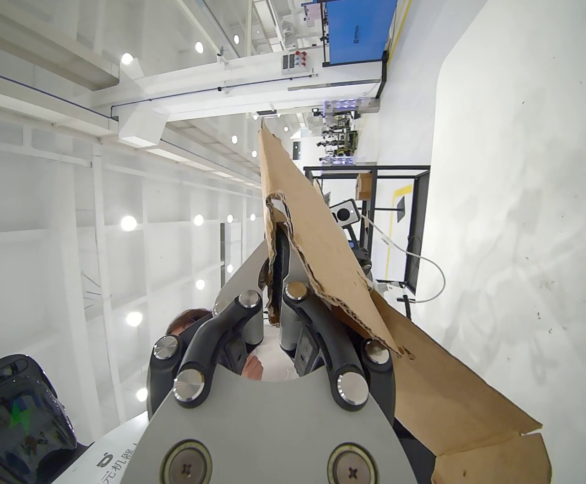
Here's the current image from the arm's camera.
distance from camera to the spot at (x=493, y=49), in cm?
Close to 26.9 centimetres.
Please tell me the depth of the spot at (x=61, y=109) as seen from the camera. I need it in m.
Somewhere near 2.069 metres.
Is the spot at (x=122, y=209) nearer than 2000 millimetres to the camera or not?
nope
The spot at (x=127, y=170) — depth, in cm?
Estimated at 309.8 centimetres.
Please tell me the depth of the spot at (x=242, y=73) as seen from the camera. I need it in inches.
The camera is 115.9 inches from the spot at (x=242, y=73).
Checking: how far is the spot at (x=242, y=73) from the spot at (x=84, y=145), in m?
Best guess: 2.229 metres.
